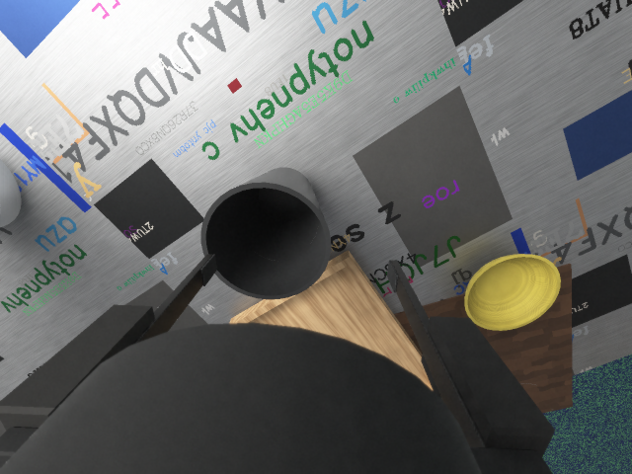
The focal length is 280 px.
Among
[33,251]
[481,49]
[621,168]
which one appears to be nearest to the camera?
[481,49]

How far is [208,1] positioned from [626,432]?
2.687m

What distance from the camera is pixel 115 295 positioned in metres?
0.312

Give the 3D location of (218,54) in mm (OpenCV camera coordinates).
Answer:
(-75, -141, 218)

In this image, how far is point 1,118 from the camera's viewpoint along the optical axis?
238mm

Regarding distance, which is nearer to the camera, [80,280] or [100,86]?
[100,86]

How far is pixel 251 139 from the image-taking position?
24.4cm

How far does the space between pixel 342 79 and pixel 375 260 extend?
0.170m

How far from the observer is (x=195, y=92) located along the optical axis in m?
0.229

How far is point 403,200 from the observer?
266 millimetres

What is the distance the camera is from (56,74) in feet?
0.735

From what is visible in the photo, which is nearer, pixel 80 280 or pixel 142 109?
pixel 142 109

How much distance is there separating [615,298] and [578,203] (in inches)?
5.41

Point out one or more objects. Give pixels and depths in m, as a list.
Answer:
- cup (268, 235): 0.243 m
- bowl (512, 291): 0.301 m

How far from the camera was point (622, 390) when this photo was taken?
4.873 ft

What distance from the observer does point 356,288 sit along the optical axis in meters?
0.301

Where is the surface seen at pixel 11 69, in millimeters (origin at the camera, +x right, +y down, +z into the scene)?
(-241, -132, 223)

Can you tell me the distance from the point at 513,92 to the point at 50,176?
1.341 feet
